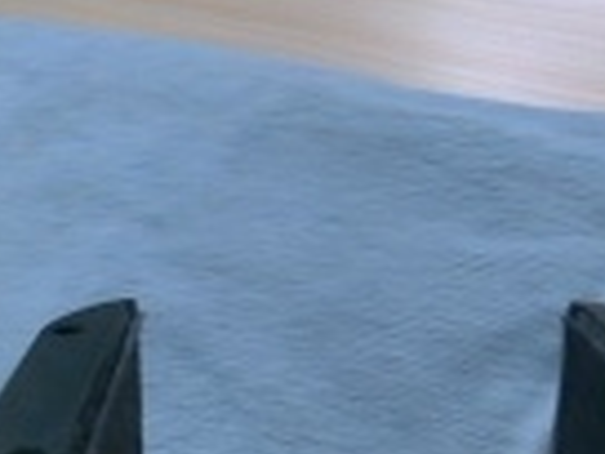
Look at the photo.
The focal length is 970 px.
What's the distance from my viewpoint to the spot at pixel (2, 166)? The depth is 323 mm.
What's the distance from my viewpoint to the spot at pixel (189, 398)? The depth is 227 mm.
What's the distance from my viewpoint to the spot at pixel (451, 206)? The depth is 248 mm.
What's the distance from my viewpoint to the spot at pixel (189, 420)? The depth is 221 mm.
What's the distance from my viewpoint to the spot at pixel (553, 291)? The depth is 220 mm.
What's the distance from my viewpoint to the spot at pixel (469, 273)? The depth is 232 mm.
